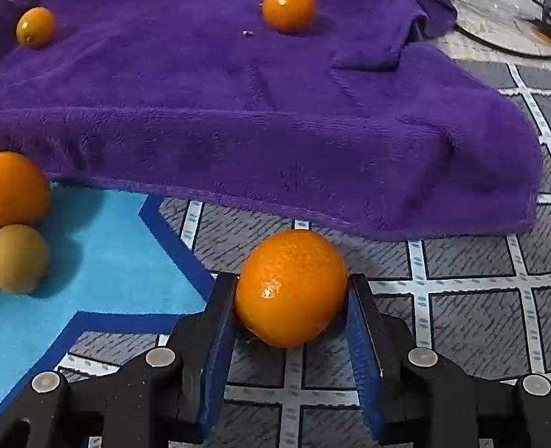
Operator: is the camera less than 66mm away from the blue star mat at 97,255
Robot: Nope
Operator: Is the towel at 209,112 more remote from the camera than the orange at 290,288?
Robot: Yep
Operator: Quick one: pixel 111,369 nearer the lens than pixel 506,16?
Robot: Yep
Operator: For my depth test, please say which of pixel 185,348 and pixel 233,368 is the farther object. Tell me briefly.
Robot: It would be pixel 233,368.
